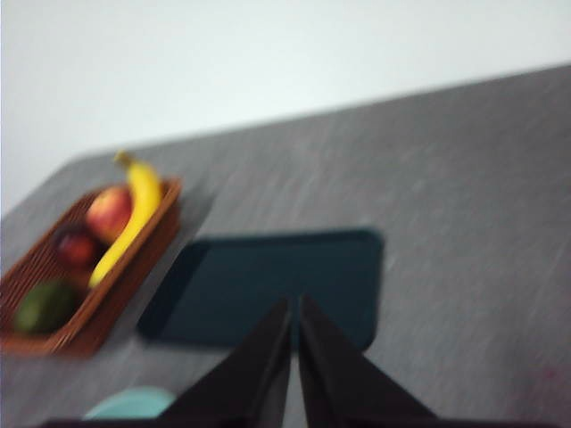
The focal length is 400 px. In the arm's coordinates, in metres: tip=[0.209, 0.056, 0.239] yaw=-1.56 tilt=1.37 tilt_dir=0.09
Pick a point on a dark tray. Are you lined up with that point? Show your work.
Dark tray: pixel (268, 284)
Where the gripper would land if lowered vertically: below the image
Error right in the image: about -0.101 m
Error up in the image: about 0.241 m
Image right, in the arm's axes = (cos(yaw), sin(yaw)) = (cos(-1.56), sin(-1.56)) = (0.011, -1.000)
Image up, in the arm's axes = (-sin(yaw), cos(yaw)) = (1.000, 0.011)
Move = error right * image right + error up * image up = -0.101 * (0.011, -1.000) + 0.241 * (1.000, 0.011) = (0.240, 0.104) m
Target = tip + move = (0.209, 0.056) + (0.240, 0.104) = (0.449, 0.160) m
Distance to move = sqrt(0.240^2 + 0.104^2) = 0.262 m
Lined up (within 0.02 m)? 0.262 >= 0.02, so no
